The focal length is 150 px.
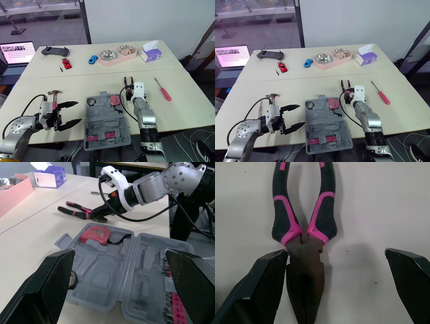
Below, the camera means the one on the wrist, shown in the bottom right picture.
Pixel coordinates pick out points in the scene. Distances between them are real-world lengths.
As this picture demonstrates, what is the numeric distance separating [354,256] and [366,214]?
0.041 m

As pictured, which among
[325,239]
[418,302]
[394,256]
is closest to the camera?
[418,302]

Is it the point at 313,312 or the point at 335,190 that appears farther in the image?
the point at 335,190

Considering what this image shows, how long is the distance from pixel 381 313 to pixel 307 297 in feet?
0.163

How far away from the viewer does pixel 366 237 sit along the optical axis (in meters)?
0.117

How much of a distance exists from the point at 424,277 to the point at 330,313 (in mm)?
60

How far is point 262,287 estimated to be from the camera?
0.064 metres

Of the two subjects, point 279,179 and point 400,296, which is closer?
point 400,296

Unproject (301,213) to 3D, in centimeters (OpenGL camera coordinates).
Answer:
(-1.8, 2.6, -12.7)

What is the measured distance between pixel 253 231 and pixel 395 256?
109mm

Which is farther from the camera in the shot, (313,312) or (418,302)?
(313,312)

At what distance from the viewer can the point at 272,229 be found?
116mm

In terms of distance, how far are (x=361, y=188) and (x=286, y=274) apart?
0.106 meters

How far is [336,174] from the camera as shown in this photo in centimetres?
14.7

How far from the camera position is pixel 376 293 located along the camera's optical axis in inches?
3.86

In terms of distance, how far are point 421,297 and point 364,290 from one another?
0.039m

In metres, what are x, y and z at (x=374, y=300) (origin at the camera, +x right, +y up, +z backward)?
(0.035, -0.039, -0.096)

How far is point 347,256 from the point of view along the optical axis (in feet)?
0.364

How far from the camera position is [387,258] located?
0.342 ft

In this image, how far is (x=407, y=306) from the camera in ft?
0.251

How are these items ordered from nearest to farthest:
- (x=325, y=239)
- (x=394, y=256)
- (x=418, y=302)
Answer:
(x=418, y=302) < (x=394, y=256) < (x=325, y=239)

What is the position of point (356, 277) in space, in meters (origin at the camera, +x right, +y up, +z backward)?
(0.024, -0.025, -0.104)

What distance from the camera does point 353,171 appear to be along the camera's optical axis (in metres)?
0.148
